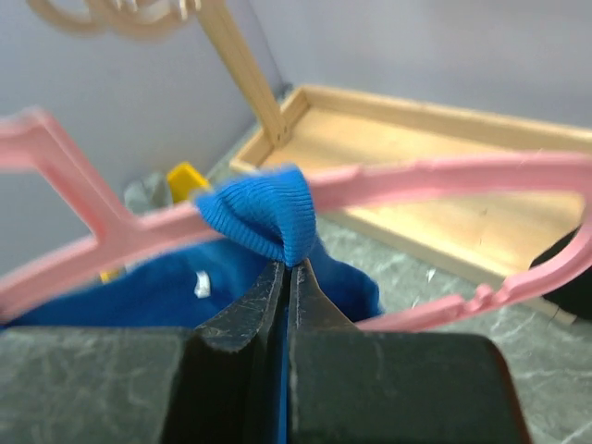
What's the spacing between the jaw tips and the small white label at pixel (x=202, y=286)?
about 11.2 cm
